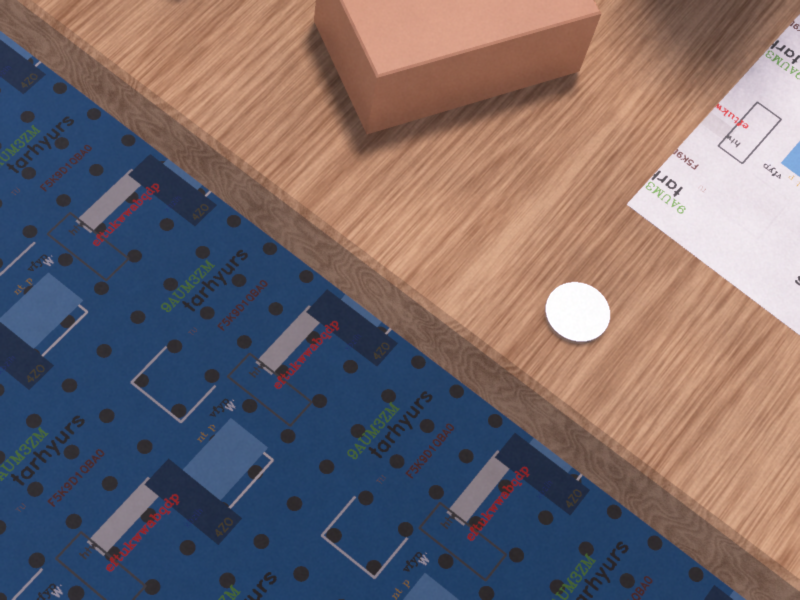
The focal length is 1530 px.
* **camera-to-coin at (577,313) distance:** 0.435 m
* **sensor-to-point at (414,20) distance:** 0.437 m
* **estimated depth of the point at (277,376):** 1.271 m
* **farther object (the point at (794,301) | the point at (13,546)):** the point at (13,546)
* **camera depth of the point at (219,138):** 0.449 m
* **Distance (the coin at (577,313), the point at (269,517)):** 0.816 m
